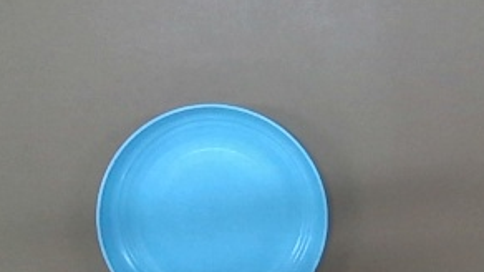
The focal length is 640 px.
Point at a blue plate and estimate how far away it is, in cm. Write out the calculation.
Pixel: (211, 209)
Endpoints: (98, 218), (327, 218)
Span in pixels = 327 - 98 = 229 px
Physical span ≈ 19.8 cm
Depth = focal length · physical span / span in pixels = 640 · 19.8 / 229 = 55.3 cm
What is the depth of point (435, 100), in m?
0.568
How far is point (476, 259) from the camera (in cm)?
58.1
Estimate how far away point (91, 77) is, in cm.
56.3
